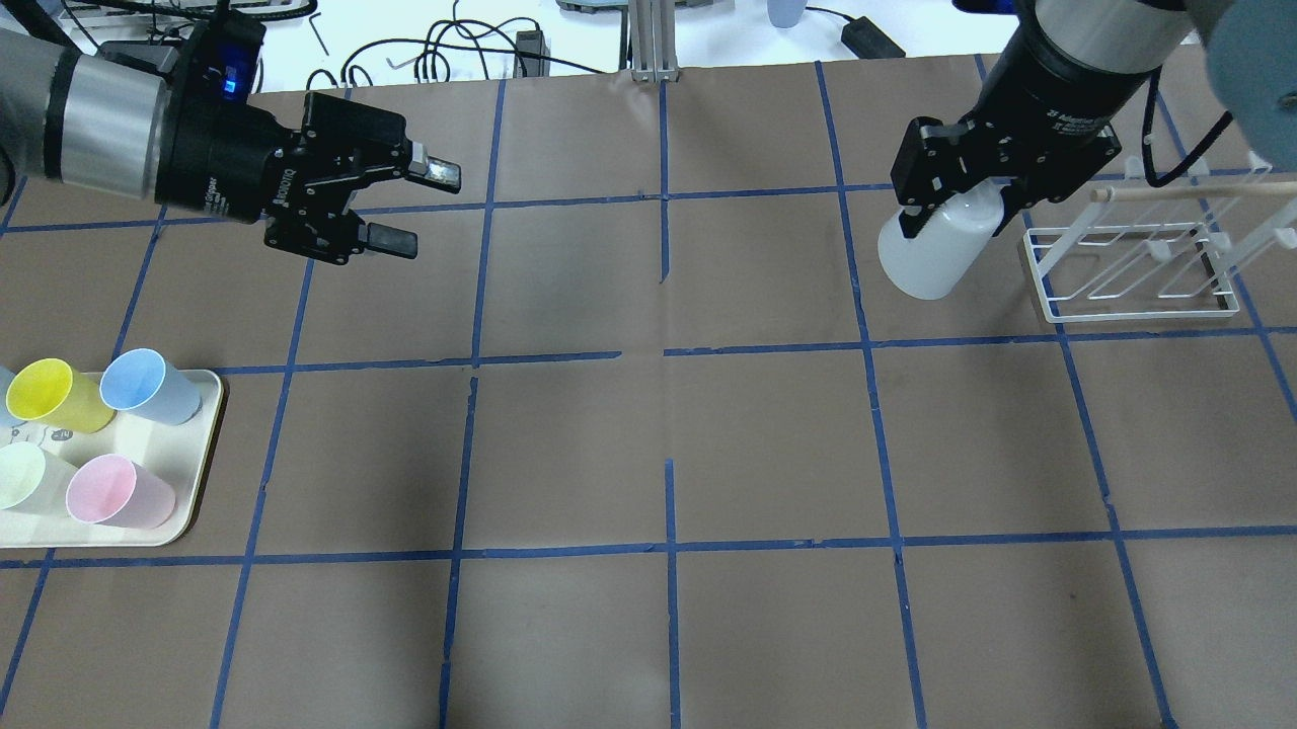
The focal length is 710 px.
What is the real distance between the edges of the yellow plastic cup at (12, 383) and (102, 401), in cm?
11.7
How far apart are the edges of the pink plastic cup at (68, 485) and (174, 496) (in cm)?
10.0
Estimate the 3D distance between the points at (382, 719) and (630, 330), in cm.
50.9
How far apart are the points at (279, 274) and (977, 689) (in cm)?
97.8
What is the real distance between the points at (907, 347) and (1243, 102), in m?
0.63
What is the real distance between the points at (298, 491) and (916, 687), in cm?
71.6
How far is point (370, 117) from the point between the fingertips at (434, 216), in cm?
9.7
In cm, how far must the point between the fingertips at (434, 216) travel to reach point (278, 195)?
10.4
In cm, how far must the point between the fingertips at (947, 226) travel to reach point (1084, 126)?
15.0
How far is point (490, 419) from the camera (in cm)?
86.3
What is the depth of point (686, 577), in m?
0.77
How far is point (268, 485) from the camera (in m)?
0.84
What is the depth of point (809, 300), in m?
0.90
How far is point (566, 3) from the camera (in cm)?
123.1
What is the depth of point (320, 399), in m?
0.88
